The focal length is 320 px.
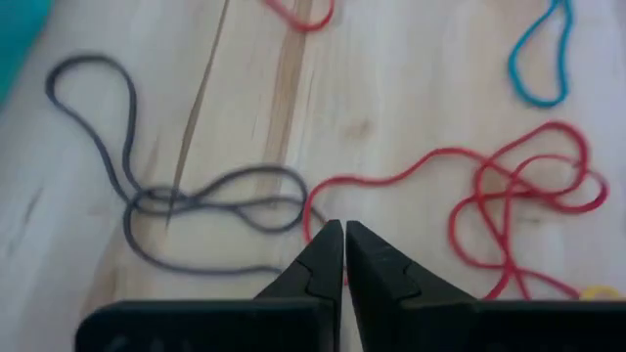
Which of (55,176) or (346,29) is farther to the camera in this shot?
(346,29)

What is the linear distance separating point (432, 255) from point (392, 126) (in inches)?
2.45

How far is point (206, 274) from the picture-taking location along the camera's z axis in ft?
0.417

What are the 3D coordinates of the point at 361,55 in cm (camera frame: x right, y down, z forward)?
(2.4, -6.4, 16.4)

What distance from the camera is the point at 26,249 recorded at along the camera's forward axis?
124 mm

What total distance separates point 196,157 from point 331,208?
64 millimetres

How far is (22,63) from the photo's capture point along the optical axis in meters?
0.146

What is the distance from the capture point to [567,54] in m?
0.175

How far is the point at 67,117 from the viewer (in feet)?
0.464

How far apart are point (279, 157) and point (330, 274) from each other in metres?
0.084

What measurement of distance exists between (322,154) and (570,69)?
148 millimetres

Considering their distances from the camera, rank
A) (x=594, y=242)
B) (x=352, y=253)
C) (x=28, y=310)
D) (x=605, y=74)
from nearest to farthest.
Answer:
(x=352, y=253) → (x=28, y=310) → (x=594, y=242) → (x=605, y=74)

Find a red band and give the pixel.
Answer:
[509,196]

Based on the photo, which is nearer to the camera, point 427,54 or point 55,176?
point 55,176

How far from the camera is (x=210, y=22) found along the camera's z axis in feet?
0.533

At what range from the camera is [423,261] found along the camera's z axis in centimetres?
13.5

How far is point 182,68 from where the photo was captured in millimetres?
153

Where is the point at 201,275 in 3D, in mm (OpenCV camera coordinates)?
(-46, 39, 127)

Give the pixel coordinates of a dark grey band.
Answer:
(176, 199)
